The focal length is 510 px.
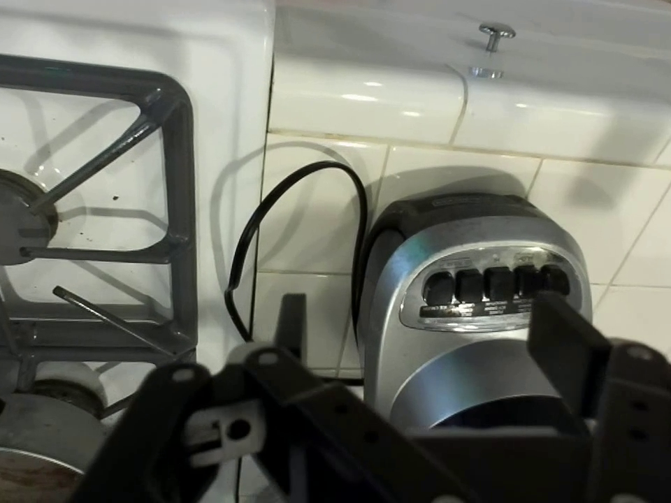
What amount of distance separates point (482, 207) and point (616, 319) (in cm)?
23.7

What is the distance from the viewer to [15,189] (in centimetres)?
33.8

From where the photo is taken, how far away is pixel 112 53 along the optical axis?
28.3cm

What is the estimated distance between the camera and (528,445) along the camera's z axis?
0.093 metres

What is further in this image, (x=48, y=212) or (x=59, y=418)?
(x=59, y=418)

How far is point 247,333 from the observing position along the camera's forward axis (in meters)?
0.423

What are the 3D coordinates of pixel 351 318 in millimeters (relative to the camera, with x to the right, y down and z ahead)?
(14, 57, 429)

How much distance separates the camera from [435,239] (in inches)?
12.05

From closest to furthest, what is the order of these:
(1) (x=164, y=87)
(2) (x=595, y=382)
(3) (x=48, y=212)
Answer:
(2) (x=595, y=382), (1) (x=164, y=87), (3) (x=48, y=212)

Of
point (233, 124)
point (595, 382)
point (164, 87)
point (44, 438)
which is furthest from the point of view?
point (44, 438)

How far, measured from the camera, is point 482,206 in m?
0.332

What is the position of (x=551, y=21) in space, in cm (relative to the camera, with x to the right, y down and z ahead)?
(22.6, -24.1, 54.2)

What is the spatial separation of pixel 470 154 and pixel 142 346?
30.2 cm

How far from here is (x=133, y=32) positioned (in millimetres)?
277

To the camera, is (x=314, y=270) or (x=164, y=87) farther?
(x=314, y=270)

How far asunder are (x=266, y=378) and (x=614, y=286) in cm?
42.3

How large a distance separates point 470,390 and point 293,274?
0.164 meters

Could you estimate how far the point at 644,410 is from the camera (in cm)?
9.3

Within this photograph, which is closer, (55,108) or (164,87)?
(164,87)

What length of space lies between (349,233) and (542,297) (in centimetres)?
23.3

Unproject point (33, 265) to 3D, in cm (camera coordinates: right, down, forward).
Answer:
(-23.8, 1.1, 39.9)

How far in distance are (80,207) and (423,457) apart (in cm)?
36.7

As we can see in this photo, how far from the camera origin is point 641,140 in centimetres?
36.1
